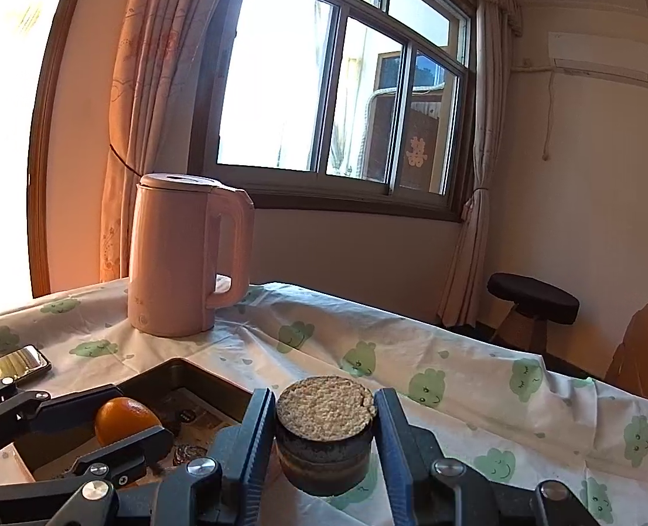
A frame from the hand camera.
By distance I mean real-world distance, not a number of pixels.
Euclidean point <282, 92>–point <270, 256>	0.69m
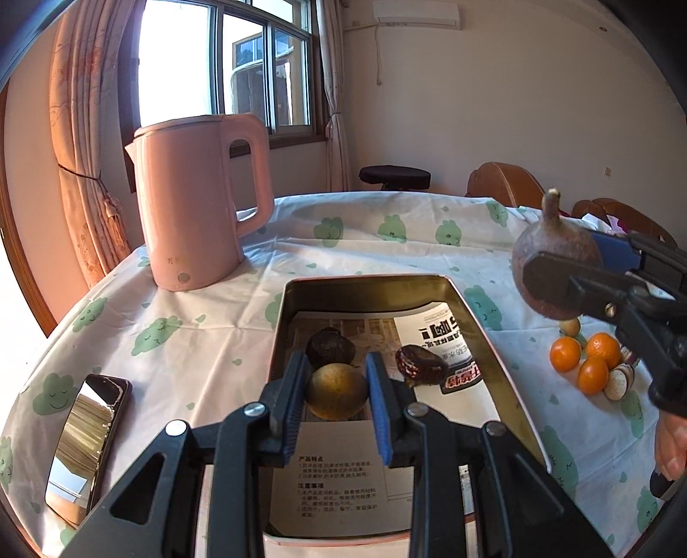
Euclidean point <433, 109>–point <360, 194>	2.23m
